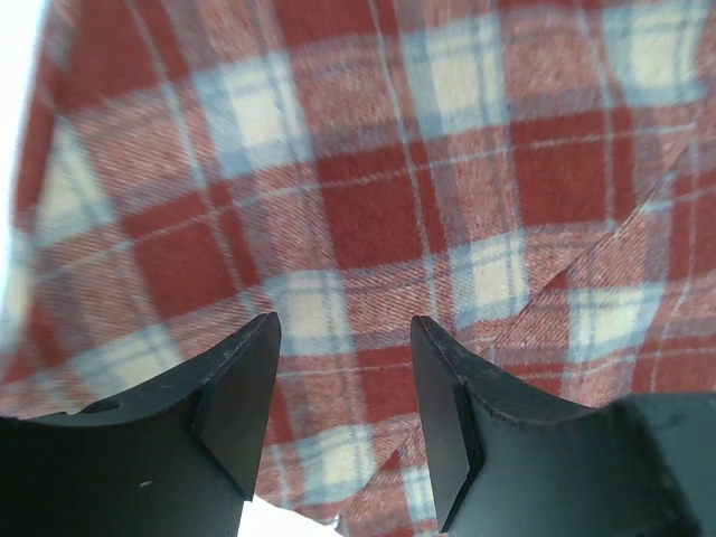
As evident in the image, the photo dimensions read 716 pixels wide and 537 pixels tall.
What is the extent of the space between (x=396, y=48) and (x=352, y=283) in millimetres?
105

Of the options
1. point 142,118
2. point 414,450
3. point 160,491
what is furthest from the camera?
point 414,450

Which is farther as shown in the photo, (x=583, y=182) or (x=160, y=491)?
(x=583, y=182)

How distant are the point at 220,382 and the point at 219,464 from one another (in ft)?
0.052

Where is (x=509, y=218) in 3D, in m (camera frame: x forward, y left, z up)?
(0.212, -0.072, 0.027)

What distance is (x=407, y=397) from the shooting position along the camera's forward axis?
236 millimetres

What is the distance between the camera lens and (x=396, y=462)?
9.85 inches

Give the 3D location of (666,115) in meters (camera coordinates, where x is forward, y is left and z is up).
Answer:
(0.197, -0.139, 0.072)

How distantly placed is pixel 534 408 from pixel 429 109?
0.506 feet

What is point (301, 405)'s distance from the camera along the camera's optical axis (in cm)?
23.1

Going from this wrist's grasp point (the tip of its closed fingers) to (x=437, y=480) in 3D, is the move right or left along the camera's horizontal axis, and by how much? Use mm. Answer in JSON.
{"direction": "right", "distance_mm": 23}

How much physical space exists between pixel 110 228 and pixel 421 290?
14.5 centimetres

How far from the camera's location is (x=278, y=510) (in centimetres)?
25.1

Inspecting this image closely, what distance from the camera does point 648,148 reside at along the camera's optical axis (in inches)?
7.72

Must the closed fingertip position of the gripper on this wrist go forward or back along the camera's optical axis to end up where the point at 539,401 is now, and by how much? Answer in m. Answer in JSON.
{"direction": "back", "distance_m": 0.074}

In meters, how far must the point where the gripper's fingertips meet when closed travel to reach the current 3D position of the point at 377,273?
0.066

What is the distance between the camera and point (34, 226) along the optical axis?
186 millimetres

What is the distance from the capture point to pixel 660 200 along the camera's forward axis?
0.653 ft

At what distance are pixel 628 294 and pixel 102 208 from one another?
0.250 m

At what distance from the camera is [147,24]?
169mm

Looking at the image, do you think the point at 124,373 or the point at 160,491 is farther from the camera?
the point at 124,373

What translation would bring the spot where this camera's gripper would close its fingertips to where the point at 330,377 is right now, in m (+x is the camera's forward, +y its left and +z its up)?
(0.078, 0.010, -0.037)

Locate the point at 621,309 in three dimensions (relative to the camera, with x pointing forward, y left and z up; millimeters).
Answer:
(219, -131, -17)

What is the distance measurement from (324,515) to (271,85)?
0.233 metres

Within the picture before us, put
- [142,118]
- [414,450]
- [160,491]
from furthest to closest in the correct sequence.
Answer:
[414,450] → [142,118] → [160,491]

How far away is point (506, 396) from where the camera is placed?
3.10 inches
